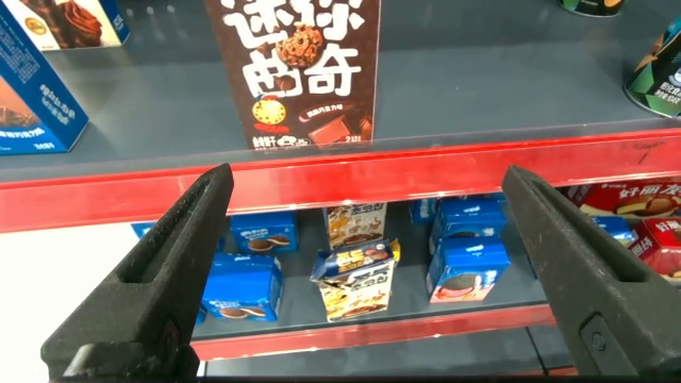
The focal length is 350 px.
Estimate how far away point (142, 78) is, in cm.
31.9
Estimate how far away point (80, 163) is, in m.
0.252
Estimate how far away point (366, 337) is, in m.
0.604
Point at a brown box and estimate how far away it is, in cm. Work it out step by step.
Pixel: (298, 69)
Edge pixels: (228, 75), (377, 75)
Size in pixels = 377 − 228 = 149 px
True size ≈ 9.0 cm
Distance = focal length × true size ÷ size in pixels = 350 × 9.0 ÷ 149 = 21.1 cm
